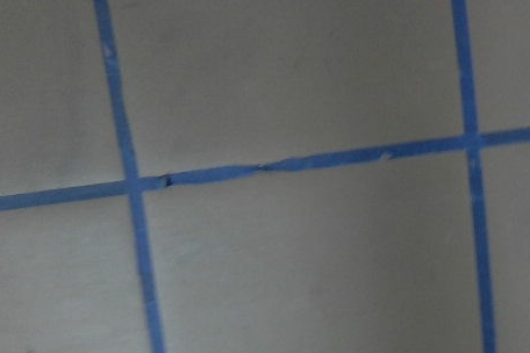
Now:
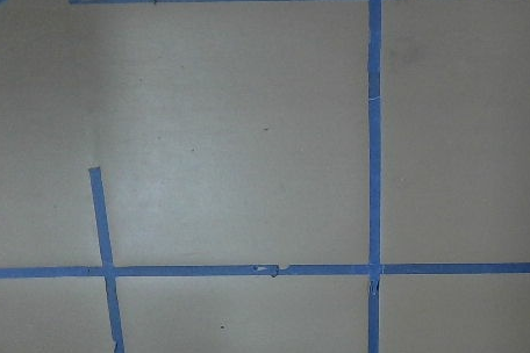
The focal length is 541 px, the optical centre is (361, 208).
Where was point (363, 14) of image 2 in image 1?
[122, 209]
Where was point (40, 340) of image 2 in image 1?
out of view
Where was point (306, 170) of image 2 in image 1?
out of view
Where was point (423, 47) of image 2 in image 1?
[199, 237]
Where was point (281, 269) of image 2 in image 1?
out of view
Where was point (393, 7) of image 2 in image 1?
[156, 198]
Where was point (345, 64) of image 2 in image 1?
[112, 266]
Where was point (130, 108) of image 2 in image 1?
out of view
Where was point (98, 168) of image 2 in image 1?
out of view
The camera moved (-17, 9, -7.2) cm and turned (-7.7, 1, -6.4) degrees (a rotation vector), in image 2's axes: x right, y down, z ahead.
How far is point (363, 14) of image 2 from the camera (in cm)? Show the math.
In image 1: (122, 209)
Lens distortion: small
Corrected for the turn = (122, 209) rotated by (7.7, -1, 6.4) degrees = (113, 108)
Disparity in x = 113 − 363 = -250 px
Pixels from centre = 113 − 361 = -248 px
Depth = (focal length × move right − pixels from centre × move ahead) ÷ disparity = (541 × (-17) − (-248) × (-7.2)) ÷ (-250) = (-9197 − 1785.6) ÷ (-250) = -10982.6 ÷ (-250) = 43.9 cm
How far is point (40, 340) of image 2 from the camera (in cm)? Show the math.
In image 1: out of view, so can't triangulate
Depth ≈ 52.5 cm
